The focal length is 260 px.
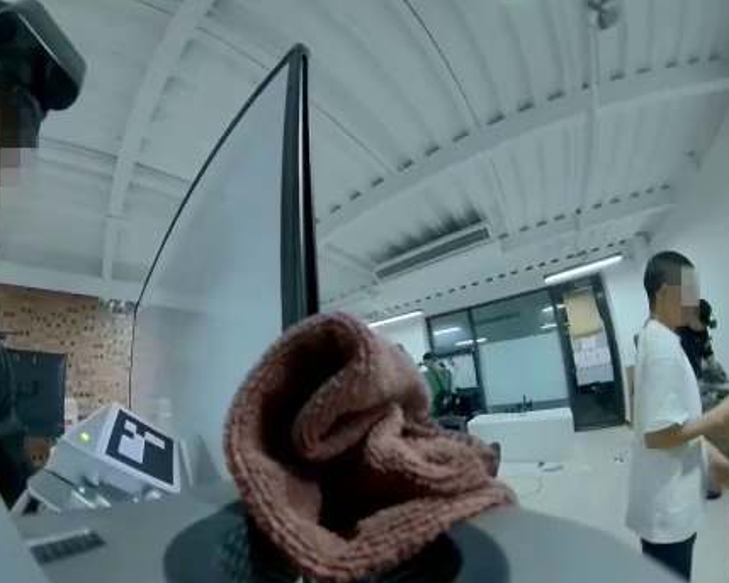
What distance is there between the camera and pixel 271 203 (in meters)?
0.18

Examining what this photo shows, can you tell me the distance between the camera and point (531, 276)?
4182mm

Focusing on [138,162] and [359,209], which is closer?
[138,162]

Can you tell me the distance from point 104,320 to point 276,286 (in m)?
3.31

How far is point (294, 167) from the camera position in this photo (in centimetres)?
17.1

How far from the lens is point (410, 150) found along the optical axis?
5.882ft

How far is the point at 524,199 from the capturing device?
7.875 ft

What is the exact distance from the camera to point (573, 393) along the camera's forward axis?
3.44 meters

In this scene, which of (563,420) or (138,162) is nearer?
(138,162)

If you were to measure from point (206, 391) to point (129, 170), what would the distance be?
6.658ft

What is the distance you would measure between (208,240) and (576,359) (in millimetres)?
5089

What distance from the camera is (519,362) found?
4117mm

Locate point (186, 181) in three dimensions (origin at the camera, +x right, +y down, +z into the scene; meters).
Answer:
(-1.284, -0.869, 1.613)

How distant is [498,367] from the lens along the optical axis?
430.0 centimetres

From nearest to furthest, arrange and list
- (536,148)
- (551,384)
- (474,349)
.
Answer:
1. (536,148)
2. (551,384)
3. (474,349)

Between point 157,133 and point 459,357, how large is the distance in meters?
5.24

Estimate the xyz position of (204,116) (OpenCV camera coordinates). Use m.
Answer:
(-0.893, -1.069, 1.230)

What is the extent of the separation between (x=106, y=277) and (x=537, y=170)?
4476mm

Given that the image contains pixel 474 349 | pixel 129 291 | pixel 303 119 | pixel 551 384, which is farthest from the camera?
pixel 474 349

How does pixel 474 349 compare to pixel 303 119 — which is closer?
pixel 303 119

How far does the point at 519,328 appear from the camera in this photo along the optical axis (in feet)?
14.02

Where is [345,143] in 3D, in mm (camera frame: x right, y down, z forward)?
(-110, -1004, 1659)

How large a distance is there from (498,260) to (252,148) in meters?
4.14
